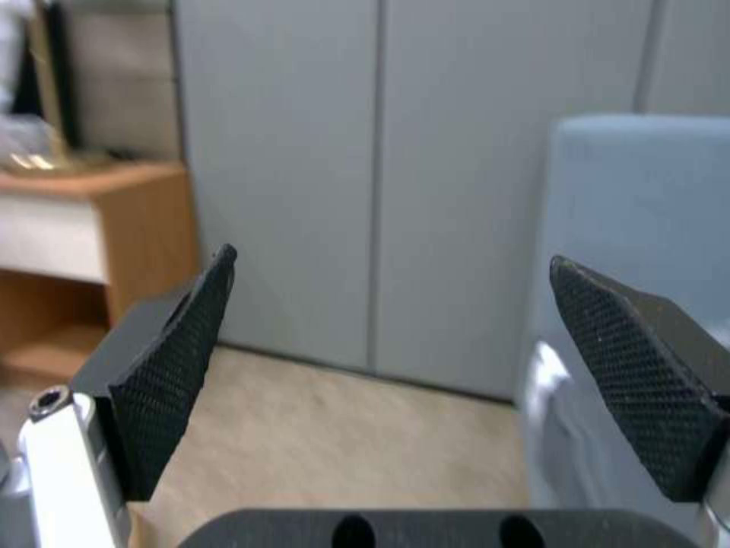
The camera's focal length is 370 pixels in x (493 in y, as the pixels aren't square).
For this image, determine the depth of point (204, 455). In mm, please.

814mm

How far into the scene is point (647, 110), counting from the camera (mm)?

731mm

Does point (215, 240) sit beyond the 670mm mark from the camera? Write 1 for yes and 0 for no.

1

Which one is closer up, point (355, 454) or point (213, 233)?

Point (355, 454)

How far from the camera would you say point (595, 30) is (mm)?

721mm

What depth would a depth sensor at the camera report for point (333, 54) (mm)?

861mm

